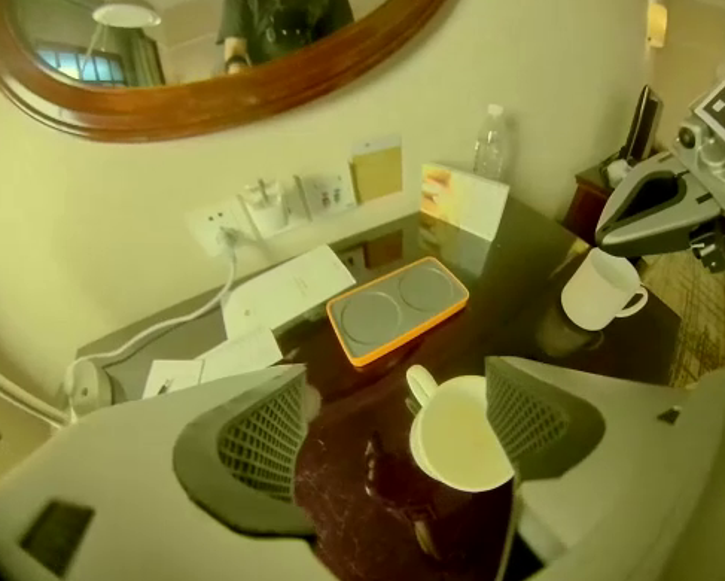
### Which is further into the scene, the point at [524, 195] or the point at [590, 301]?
The point at [524, 195]

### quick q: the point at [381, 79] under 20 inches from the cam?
Yes

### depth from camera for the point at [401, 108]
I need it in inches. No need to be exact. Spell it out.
Twelve inches

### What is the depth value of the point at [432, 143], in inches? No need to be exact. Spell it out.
Fifteen inches

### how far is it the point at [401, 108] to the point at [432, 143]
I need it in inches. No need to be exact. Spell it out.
Four inches

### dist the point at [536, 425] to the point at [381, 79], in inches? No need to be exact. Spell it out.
Seventeen inches

